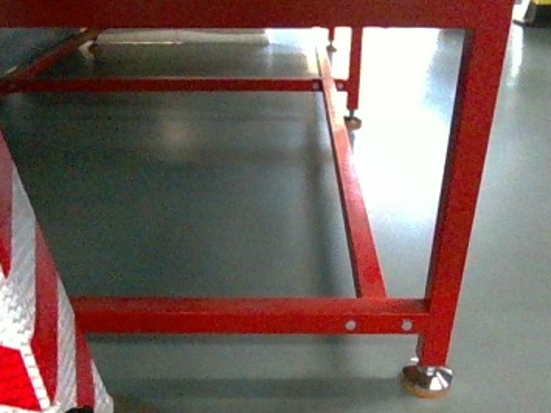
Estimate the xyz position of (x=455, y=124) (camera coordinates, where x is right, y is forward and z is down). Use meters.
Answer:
(0.215, 0.753, -0.096)

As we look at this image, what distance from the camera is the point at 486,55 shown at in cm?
69.7

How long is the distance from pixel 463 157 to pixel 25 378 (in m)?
0.540

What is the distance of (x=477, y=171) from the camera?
768mm

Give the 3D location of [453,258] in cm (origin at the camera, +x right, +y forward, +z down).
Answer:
(23.7, 81.9, 7.0)

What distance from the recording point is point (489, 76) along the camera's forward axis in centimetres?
70.7

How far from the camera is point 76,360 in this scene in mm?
642

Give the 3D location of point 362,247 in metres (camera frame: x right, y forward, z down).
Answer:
(0.146, 1.042, 0.070)

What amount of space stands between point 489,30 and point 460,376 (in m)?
0.534

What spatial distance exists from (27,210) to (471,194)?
0.514 m

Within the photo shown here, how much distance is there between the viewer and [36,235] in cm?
59.9

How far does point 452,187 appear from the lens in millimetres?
775

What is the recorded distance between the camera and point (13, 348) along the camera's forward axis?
53.0 centimetres

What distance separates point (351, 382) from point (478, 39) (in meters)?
0.530

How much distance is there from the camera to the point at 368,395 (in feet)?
3.010

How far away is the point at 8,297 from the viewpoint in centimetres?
52.0

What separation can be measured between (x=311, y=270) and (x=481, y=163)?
0.553 m
